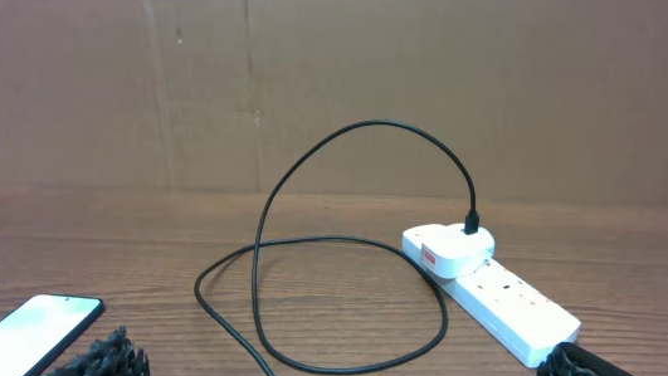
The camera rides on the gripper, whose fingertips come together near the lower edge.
the phone height off gripper centerline, wrist view: Down by 170 mm
the phone L-R distance from jaws: Left by 278 mm
claw tip to the white adapter at column 521, row 316 distance: 296 mm
